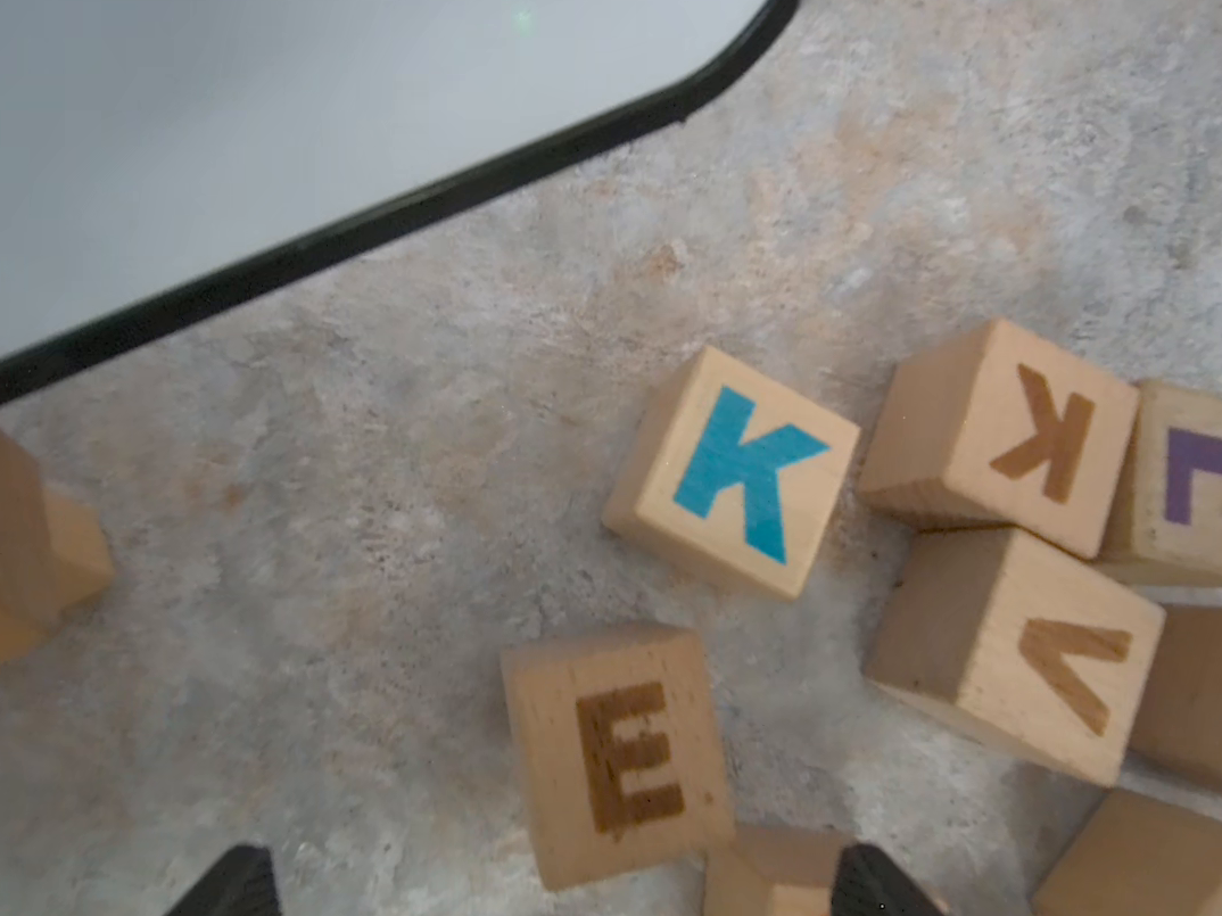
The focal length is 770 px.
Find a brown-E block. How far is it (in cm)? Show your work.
Position in the image: (609, 696)
Edge pixels: (522, 771), (718, 732)
Size in pixels = sqrt((718 - 522)^2 + (771 - 732)^2) = 200 px
Physical size ≈ 3.0 cm
Distance = focal length * physical size / size in pixels = 770 * 3.0 / 200 = 11.6 cm
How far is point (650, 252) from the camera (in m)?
0.16
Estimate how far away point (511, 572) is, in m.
0.14
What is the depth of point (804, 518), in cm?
12.3
